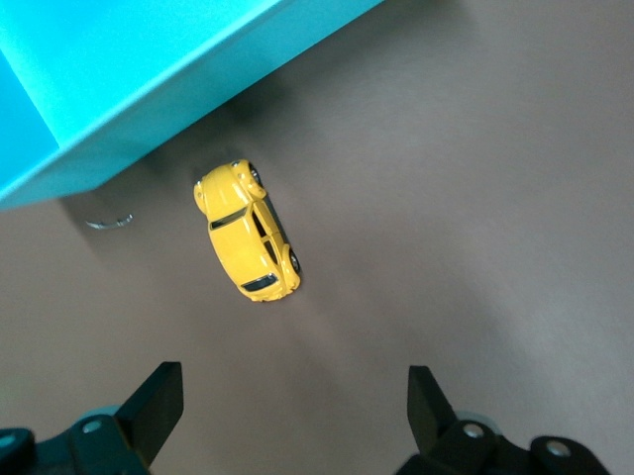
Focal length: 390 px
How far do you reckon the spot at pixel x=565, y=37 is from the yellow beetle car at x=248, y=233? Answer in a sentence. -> The estimated distance from the yellow beetle car at x=248, y=233 to the spot at pixel x=565, y=37 is 23.4 cm.
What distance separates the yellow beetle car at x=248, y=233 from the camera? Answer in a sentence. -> Looking through the camera, the yellow beetle car at x=248, y=233 is about 25.7 cm away.
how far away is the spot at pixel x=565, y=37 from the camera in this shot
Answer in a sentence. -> The camera is separated from the spot at pixel x=565, y=37 by 23.5 cm.
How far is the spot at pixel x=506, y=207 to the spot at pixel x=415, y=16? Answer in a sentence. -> The distance of the spot at pixel x=506, y=207 from the spot at pixel x=415, y=16 is about 14.0 cm.
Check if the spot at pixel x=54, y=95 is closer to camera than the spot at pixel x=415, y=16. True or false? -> false
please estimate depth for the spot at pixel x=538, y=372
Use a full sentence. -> The distance from the camera to the spot at pixel x=538, y=372 comes out to 28.3 cm.
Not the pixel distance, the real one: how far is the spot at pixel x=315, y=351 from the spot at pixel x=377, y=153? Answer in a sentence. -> The estimated distance from the spot at pixel x=377, y=153 to the spot at pixel x=315, y=351 is 16.1 cm.
